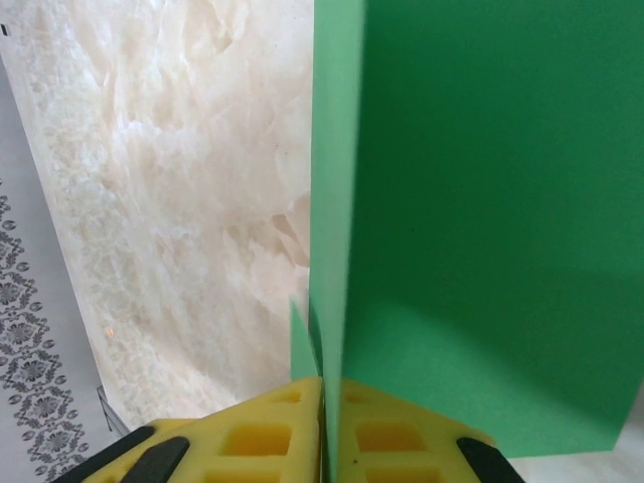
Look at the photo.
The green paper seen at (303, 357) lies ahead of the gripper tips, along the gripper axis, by 6 centimetres.
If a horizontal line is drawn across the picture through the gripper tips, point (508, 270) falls above it.
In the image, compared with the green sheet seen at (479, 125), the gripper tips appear lower.
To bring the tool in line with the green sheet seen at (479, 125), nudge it right.
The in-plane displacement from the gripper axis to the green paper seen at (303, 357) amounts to 1 centimetre left and 4 centimetres down.
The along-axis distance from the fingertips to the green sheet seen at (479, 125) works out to 2 centimetres.
